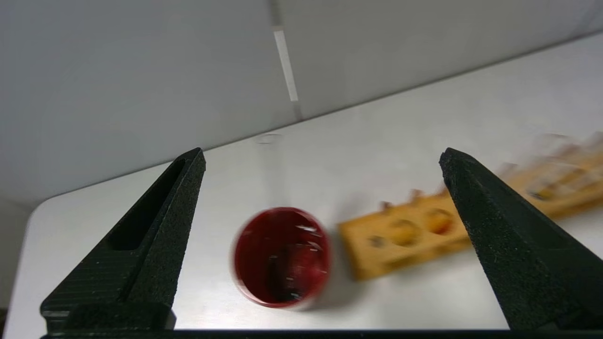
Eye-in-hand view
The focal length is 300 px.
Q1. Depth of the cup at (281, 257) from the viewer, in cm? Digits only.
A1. 32.9

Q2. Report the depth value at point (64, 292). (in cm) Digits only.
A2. 6.4

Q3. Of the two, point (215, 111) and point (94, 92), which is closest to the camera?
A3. point (94, 92)

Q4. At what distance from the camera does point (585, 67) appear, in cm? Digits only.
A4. 40.3

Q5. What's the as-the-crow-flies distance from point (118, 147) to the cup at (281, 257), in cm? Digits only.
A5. 25.2

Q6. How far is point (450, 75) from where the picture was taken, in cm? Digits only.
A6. 42.7

